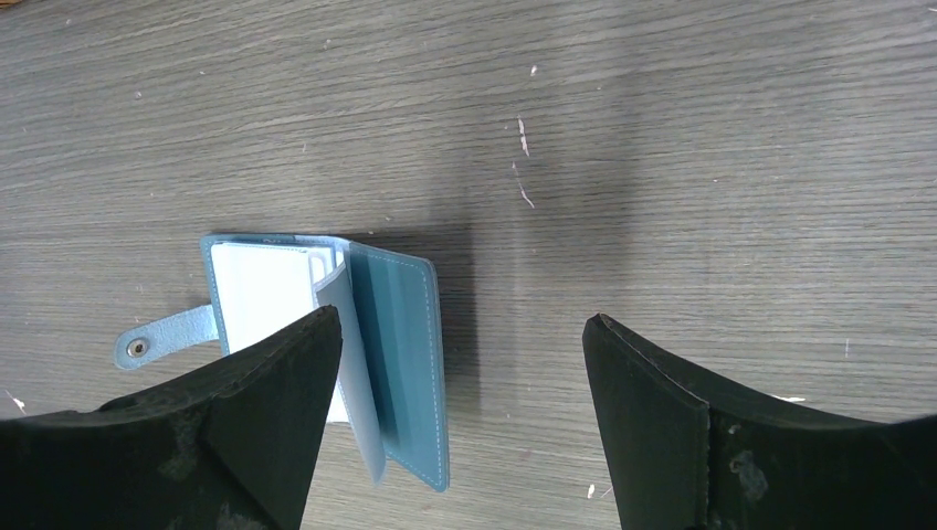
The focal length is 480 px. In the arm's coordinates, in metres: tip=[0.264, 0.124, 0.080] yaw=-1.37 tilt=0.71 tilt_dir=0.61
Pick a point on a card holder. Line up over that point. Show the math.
Card holder: at (277, 275)
Where the gripper would land: (515, 269)
Error right in the image ~ -0.119 m
Error up in the image ~ -0.009 m
Image right, in the arm's axes = (cos(yaw), sin(yaw)) = (cos(-1.37), sin(-1.37)) = (0.199, -0.980)
Image up, in the arm's axes = (-sin(yaw), cos(yaw)) = (0.980, 0.199)
Move = error right * image right + error up * image up = -0.119 * (0.199, -0.980) + (-0.009) * (0.980, 0.199) = (-0.033, 0.115) m
Target = tip + move = (0.264, 0.124) + (-0.033, 0.115) = (0.231, 0.239) m
Distance to move = sqrt((-0.033)**2 + 0.115**2) = 0.120 m
Lined up before moving (within 0.02 m)? 0.120 >= 0.02, so no
